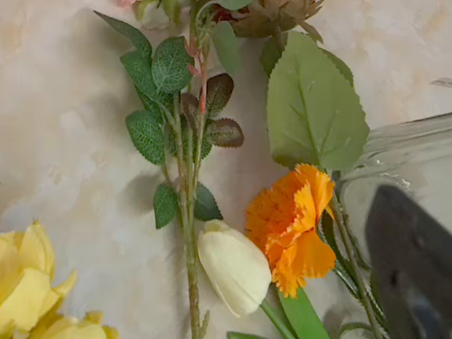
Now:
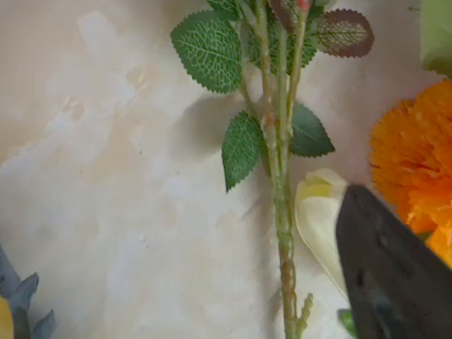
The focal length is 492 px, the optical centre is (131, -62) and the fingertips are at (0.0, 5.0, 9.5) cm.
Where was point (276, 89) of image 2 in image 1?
[186, 171]
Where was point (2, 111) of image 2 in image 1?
[7, 173]
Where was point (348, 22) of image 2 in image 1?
[228, 126]
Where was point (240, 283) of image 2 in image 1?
[162, 308]
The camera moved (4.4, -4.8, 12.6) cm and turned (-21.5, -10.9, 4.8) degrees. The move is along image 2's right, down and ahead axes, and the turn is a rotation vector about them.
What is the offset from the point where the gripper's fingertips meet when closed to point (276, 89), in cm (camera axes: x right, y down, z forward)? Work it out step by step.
Same point in image 1: (186, 171)
Lens distortion: small, but non-square pixels can throw off triangulation
Depth ≈ 20.0 cm
Right of the camera ≈ 5.9 cm
Down from the camera ≈ 5.7 cm
From the fingertips = (right, down, depth) - fingertips = (5.9, 5.7, 20.0) - (0.0, 5.0, 9.5) = (5.9, 0.7, 10.5) cm
Between the fingers? no
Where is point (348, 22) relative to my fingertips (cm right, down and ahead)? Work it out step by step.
Same point in image 1: (228, 126)
Lens distortion: small, but non-square pixels can throw off triangulation
Depth ≈ 19.8 cm
Right of the camera ≈ 8.8 cm
Down from the camera ≈ 3.2 cm
From the fingertips = (right, down, depth) - fingertips = (8.8, 3.2, 19.8) - (0.0, 5.0, 9.5) = (8.8, -1.8, 10.3) cm
Between the fingers? no
